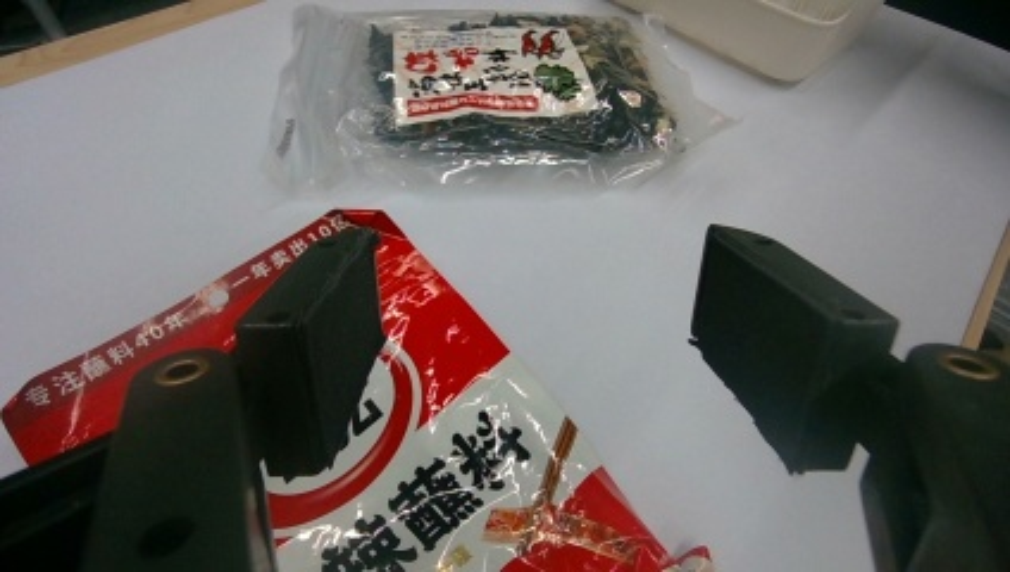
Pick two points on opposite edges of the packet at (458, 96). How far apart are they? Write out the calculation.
Real size ≈ 27.0 cm
Edges: (279, 96), (691, 96)
Size in pixels = 691 - 279 = 412 px
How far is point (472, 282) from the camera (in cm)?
25.6
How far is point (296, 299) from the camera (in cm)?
8.1
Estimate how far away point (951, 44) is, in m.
0.46
